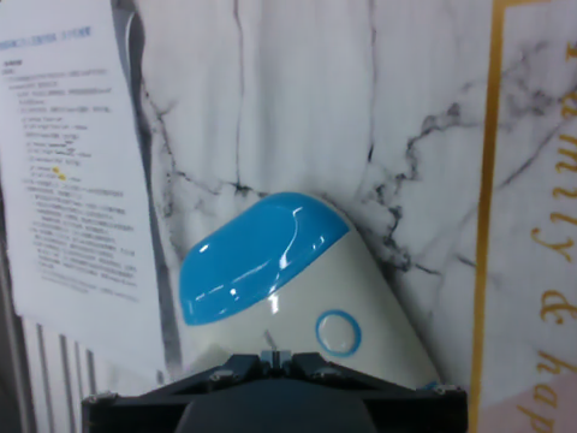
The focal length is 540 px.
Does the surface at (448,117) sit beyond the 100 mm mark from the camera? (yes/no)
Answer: yes
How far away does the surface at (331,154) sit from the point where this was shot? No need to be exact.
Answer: 31 cm
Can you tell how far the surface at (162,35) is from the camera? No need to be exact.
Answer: 36 cm
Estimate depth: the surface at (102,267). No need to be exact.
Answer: 46 cm
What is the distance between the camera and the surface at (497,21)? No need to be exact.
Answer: 24 cm
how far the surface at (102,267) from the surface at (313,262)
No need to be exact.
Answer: 23 cm
